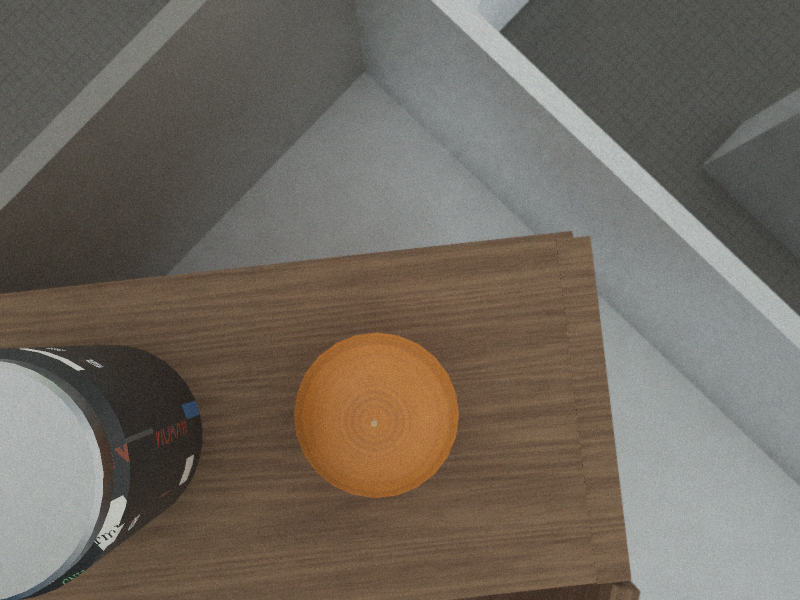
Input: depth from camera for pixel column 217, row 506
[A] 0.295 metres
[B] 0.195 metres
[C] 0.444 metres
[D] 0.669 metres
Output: C
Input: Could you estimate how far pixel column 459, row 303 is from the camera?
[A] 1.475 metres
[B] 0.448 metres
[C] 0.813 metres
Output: B
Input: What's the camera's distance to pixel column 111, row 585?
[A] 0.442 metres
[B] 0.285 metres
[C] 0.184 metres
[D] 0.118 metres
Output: A
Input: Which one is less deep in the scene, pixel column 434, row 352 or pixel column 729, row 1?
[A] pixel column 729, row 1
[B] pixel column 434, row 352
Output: B
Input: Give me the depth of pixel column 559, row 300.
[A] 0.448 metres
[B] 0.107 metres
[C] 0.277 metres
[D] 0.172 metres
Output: A
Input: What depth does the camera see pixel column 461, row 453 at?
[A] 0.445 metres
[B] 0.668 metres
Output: A
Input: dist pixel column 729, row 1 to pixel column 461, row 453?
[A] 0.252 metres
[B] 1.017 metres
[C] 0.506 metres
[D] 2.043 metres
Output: D
